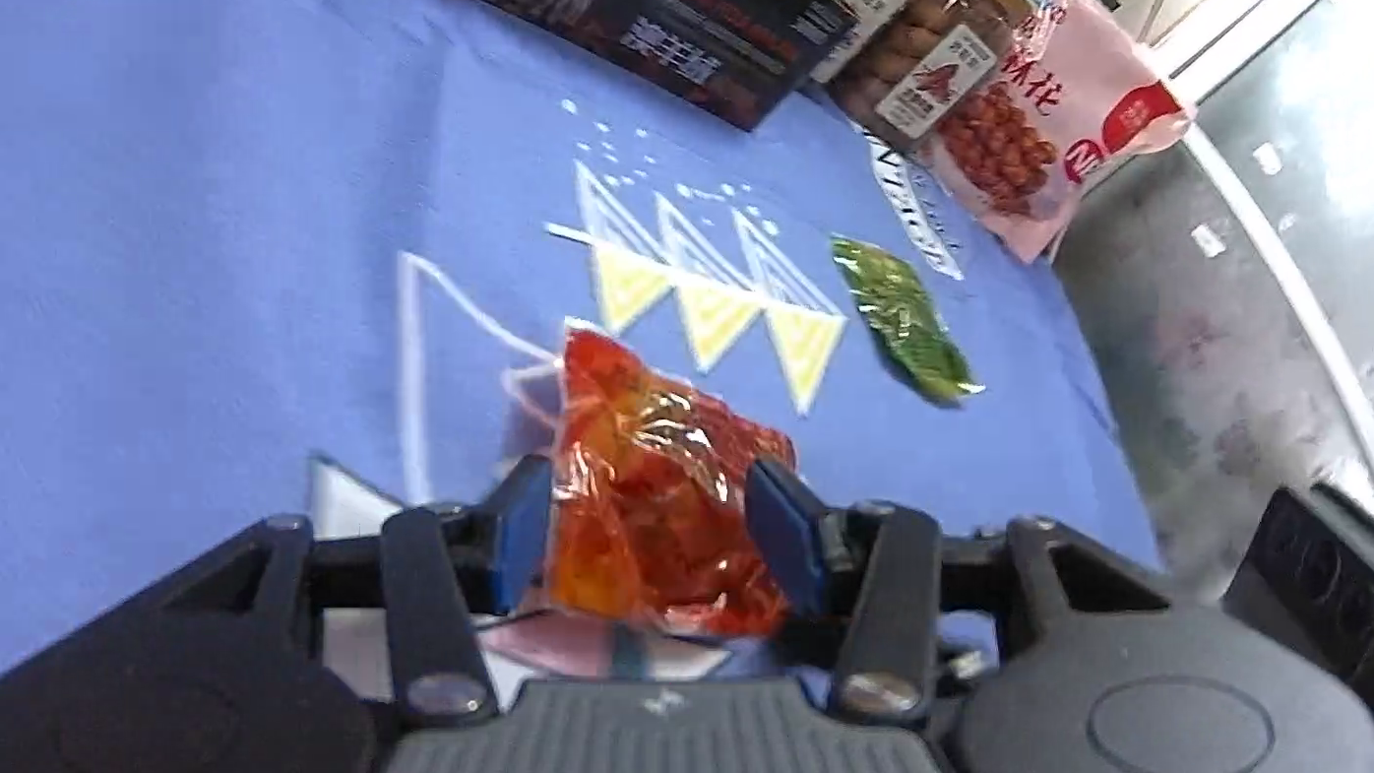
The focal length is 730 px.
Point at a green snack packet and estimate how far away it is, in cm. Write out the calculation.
Pixel: (905, 322)
Edges: (856, 240), (952, 406)
Span in the image = √((952 - 856)² + (406 - 240)²) = 192 px
Real span ≈ 9.5 cm
Distance = focal length × real span / span in the image = 730 × 9.5 / 192 = 36.1 cm
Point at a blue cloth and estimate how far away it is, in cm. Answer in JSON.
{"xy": [103, 169], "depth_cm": 12.1}
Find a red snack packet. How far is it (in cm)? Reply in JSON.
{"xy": [655, 494], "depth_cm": 15.1}
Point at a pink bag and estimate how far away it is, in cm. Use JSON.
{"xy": [1068, 91], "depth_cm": 52.0}
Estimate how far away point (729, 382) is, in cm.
23.2
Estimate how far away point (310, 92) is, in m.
0.176
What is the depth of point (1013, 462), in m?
0.349
